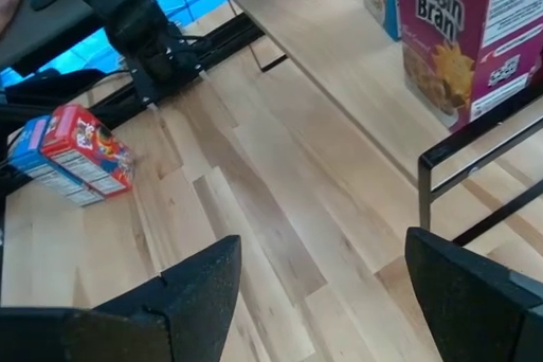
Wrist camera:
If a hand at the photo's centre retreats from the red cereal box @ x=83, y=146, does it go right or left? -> Right.
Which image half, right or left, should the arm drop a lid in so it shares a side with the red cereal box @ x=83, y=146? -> Left.
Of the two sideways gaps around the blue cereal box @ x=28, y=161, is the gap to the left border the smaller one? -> Yes.
